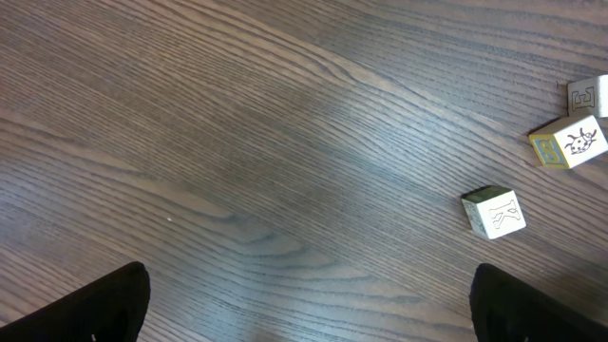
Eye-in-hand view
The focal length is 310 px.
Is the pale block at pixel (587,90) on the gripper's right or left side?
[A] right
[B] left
A
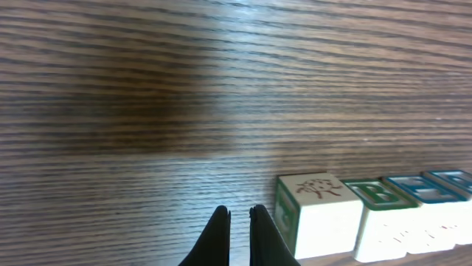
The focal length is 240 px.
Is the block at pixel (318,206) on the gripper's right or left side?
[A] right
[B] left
A
